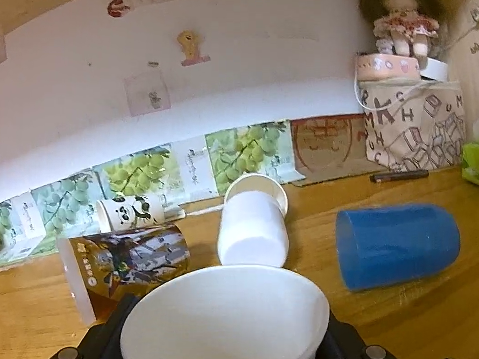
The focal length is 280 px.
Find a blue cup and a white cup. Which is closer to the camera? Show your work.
Blue cup: pixel (400, 243), depth ~ 17.5 cm
White cup: pixel (253, 232), depth ~ 23.2 cm
Compare the depths: 17.5 < 23.2
Closer: blue cup
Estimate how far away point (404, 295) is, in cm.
18.5
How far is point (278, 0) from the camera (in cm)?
38.8
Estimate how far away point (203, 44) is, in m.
0.412
